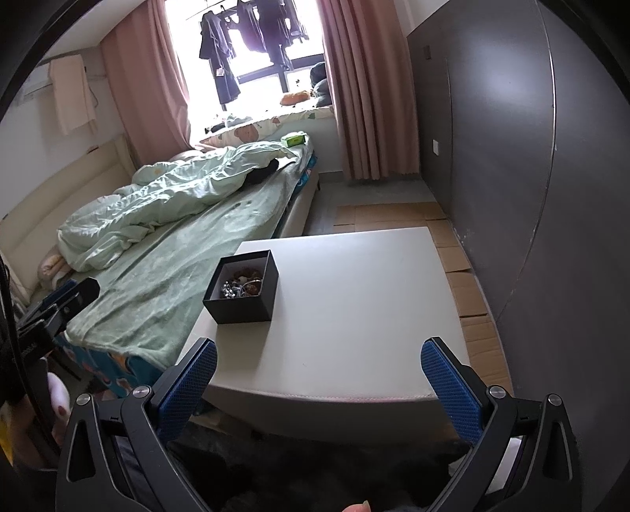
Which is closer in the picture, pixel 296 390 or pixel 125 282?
pixel 296 390

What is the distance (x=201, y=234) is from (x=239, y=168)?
15.10 inches

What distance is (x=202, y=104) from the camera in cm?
191.4

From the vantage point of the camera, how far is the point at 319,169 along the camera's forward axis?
1.870 meters

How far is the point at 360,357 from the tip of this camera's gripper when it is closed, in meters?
0.193

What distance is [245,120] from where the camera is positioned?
1.873 meters

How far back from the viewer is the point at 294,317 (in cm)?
37.5

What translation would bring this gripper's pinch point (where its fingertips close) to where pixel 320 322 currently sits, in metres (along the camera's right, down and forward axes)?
(0.003, 0.040, 0.229)

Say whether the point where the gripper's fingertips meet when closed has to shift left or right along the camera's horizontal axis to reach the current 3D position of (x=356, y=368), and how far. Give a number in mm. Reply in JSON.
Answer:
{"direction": "right", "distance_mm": 47}

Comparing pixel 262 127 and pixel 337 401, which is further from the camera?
pixel 262 127

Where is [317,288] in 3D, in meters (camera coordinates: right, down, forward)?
(0.000, 0.029, 0.415)

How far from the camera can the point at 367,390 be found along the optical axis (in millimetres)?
258

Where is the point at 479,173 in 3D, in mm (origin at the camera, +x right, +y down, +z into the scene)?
(639, -388, 748)

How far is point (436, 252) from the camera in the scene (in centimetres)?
41.2

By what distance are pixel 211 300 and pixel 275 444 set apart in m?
0.490

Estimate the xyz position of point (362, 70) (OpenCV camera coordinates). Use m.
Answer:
(0.290, -1.322, 1.171)

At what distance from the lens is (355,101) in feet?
4.385

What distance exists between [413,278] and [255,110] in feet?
8.403

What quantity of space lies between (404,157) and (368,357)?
5.632ft

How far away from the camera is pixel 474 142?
723mm

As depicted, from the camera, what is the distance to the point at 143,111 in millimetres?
1402

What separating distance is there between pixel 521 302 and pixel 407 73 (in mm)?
1591

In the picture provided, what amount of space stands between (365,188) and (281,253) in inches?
56.20

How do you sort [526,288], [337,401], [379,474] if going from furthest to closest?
[526,288], [379,474], [337,401]

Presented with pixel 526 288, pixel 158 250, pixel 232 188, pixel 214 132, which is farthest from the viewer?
pixel 214 132

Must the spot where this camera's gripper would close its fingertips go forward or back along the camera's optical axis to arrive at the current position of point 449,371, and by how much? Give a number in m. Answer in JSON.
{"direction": "back", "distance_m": 0.052}

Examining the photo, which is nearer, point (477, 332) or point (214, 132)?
point (477, 332)
